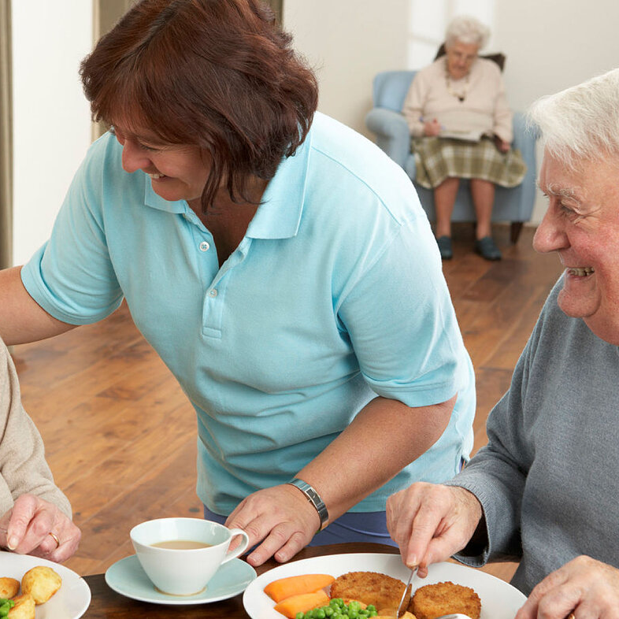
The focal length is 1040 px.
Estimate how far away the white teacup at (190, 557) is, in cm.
109.2
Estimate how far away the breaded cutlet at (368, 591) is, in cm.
112.7
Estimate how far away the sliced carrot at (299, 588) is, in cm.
113.0
